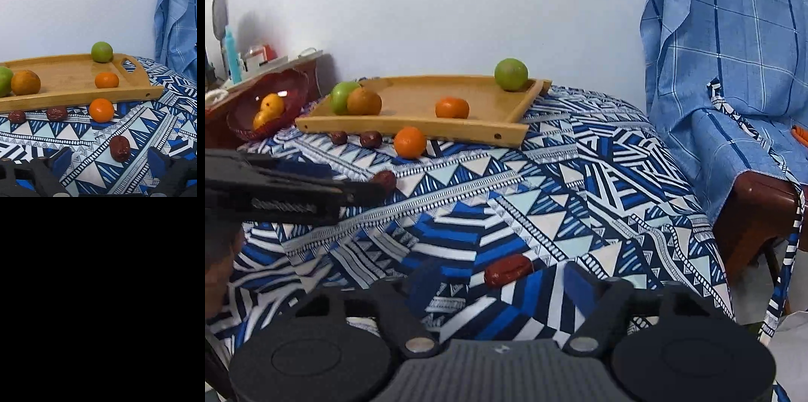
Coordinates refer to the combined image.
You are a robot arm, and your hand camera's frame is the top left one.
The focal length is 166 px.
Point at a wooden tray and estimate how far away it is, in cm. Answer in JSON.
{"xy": [67, 73], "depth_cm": 36.1}
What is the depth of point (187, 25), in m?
0.544
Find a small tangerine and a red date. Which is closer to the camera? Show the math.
Small tangerine: pixel (106, 80), depth ≈ 27.1 cm
Red date: pixel (119, 148), depth ≈ 17.6 cm
Comparison: 17.6 < 27.1
Closer to the camera: red date
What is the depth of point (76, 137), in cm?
20.5
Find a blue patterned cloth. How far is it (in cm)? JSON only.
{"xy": [178, 106], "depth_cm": 29.2}
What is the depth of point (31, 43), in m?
0.546
